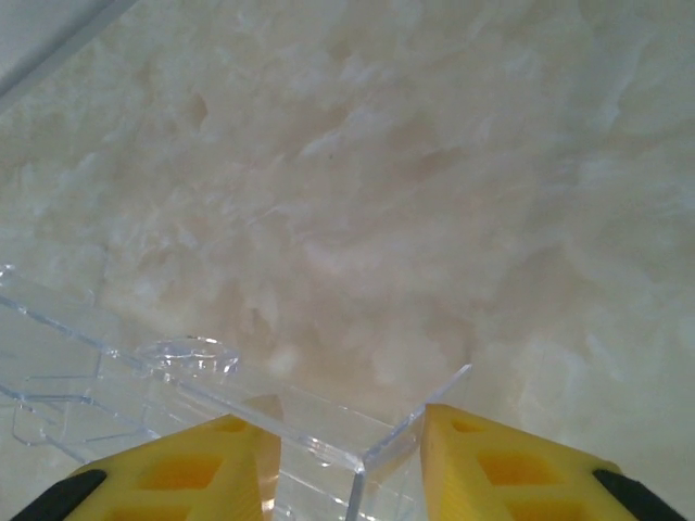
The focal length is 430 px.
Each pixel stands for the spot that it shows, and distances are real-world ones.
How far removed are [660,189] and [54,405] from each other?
0.294 meters

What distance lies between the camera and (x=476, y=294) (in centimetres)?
15.0

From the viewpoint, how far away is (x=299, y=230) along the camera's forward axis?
182 millimetres

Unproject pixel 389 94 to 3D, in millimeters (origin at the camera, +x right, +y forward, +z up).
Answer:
(16, 169, 68)

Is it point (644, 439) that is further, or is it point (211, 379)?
point (211, 379)

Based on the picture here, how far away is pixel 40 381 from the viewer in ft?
0.758

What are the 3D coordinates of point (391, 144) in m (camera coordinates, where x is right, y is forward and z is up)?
(0.017, 0.167, 0.047)

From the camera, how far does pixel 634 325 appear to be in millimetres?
130

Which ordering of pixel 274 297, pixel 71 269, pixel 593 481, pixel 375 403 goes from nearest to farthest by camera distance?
pixel 593 481 → pixel 375 403 → pixel 274 297 → pixel 71 269

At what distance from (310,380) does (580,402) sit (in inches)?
3.88

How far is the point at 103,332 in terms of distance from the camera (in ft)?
0.713

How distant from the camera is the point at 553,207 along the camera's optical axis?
0.142 meters

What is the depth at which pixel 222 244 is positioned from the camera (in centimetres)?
19.9

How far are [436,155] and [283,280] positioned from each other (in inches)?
3.17

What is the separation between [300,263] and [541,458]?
12.8 centimetres

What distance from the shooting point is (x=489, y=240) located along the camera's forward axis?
150mm

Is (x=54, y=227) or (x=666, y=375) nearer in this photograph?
(x=666, y=375)
